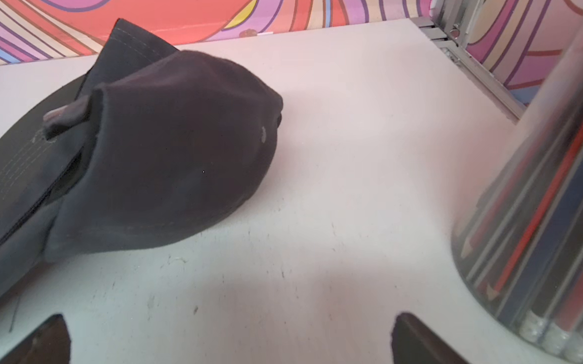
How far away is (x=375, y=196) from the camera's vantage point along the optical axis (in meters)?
0.246

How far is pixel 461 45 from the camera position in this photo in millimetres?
423

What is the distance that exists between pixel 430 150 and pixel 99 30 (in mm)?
387

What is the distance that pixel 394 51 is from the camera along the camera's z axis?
36.5 cm

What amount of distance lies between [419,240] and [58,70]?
391 millimetres

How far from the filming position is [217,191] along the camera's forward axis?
0.148 metres

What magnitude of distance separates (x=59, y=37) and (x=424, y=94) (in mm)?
421

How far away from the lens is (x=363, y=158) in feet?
0.879

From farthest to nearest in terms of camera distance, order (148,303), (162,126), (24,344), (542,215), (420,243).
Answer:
(420,243), (148,303), (542,215), (162,126), (24,344)

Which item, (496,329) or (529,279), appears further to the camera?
(496,329)

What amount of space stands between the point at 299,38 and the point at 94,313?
1.050ft

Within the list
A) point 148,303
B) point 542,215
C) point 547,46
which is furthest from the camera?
point 547,46

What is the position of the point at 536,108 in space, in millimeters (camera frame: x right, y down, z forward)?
(91, -27, 143)

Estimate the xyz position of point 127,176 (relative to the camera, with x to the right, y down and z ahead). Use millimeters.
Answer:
(-58, -2, 111)

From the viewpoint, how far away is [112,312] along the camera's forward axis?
185 millimetres

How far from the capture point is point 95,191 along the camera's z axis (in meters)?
0.105

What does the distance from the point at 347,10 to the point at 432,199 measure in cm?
27.4

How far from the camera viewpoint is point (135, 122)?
106mm

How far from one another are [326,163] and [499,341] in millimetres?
133

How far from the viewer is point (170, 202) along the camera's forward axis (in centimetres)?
13.2

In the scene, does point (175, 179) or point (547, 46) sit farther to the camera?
point (547, 46)

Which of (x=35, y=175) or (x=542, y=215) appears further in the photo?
(x=35, y=175)

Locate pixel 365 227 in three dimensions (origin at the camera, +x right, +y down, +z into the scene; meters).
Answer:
(0.045, 0.026, 0.230)
